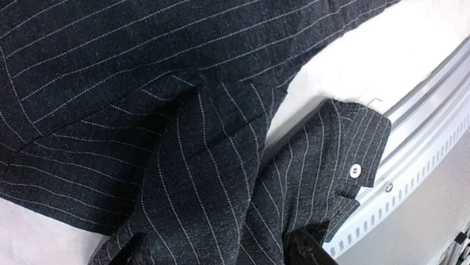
Along the approach direction, how far must the gripper still advance to reach the pinstriped cloth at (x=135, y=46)? (Unit: inches) 2.6
Along the approach direction, how far must the gripper still advance to reach the white button? (Unit: inches) 3.7
how far left-right is the pinstriped cloth relative to the hand
(Unit: inches) Positive means left. 1.6
can u tell if the white button is left or right of gripper right
Determine the vertical component, in the gripper camera image, of the pinstriped cloth's offset from the gripper's pointing line. (Unit: inches) Use signs: + is down. -2.2
